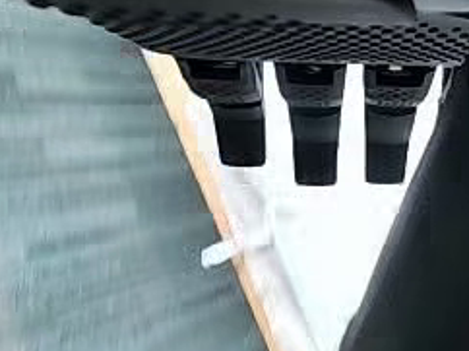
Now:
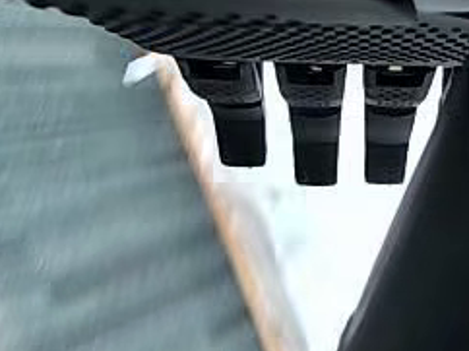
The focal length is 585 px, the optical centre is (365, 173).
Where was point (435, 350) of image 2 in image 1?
on the gripper
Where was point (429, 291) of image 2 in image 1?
on the gripper
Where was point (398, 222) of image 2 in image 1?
on the gripper
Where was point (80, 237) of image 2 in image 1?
out of view
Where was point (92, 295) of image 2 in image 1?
out of view
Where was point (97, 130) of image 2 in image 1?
[155, 292]
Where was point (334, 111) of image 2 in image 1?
on the gripper
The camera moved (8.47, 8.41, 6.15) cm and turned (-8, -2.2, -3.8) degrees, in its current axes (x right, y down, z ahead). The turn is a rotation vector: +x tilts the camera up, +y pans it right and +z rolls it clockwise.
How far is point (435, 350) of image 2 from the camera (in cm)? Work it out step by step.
Same point in image 1: it moves with the camera, so can't triangulate
Estimated depth ≈ 6.8 cm
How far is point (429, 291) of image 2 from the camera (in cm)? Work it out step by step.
Same point in image 1: it moves with the camera, so can't triangulate
Estimated depth ≈ 6.7 cm
